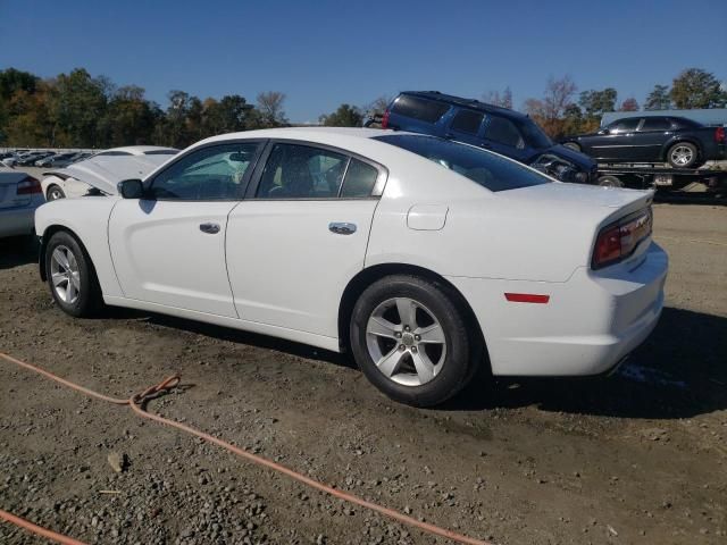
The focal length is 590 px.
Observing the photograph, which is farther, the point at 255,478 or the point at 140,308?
the point at 140,308

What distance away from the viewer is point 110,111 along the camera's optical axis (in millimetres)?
78812

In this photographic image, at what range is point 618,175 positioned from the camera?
14836 millimetres

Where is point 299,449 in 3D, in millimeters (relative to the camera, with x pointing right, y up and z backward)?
(-310, -855, -2863)

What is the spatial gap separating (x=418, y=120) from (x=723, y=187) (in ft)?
26.3

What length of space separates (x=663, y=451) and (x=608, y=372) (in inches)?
17.0

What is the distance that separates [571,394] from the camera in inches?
135

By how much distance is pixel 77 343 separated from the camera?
428 cm

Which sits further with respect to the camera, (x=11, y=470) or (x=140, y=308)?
(x=140, y=308)

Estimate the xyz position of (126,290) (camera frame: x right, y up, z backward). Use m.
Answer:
(-1.75, -0.13, -4.38)

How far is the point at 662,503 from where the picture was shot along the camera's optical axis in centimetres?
241

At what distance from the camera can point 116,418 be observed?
3.18m

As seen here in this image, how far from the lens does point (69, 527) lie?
2283 mm

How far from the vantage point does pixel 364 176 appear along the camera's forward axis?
340cm

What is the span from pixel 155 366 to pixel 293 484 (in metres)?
1.72

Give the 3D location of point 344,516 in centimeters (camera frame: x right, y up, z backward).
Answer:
(-7, -97, -235)

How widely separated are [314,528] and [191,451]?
2.77 ft

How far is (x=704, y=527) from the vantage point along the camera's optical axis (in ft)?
7.40

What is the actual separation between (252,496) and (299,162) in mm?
2029

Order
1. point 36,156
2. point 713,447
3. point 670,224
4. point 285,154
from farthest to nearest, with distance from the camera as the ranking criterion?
point 36,156 > point 670,224 > point 285,154 > point 713,447

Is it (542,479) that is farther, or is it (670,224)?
(670,224)

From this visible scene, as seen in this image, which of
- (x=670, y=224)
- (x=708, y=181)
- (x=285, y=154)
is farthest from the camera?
(x=708, y=181)

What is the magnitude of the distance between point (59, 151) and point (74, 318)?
65.6m
